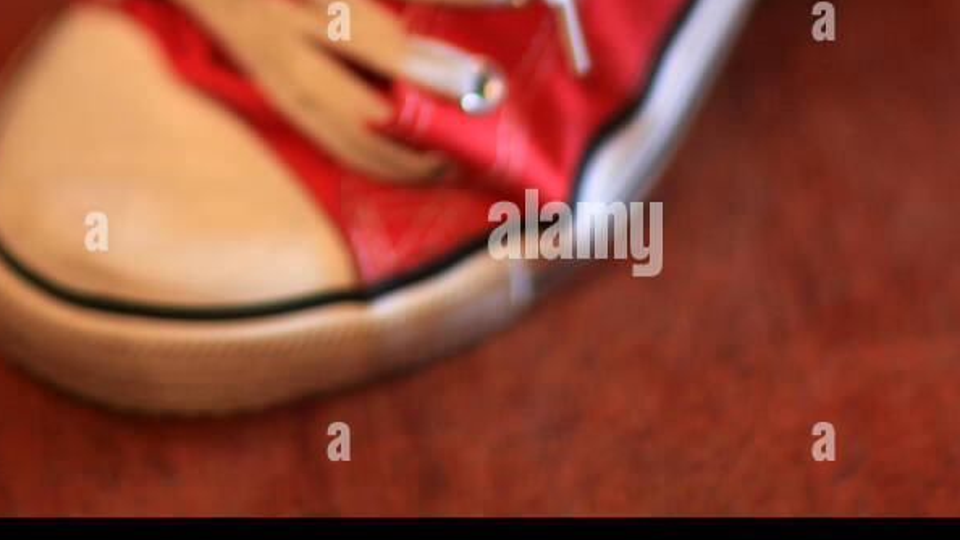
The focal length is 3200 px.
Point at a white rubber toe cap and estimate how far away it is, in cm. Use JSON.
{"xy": [146, 180], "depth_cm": 57.9}
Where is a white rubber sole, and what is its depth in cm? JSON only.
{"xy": [611, 164], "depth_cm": 58.9}
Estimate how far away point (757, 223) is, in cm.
60.1
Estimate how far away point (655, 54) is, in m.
0.590
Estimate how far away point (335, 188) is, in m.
0.576
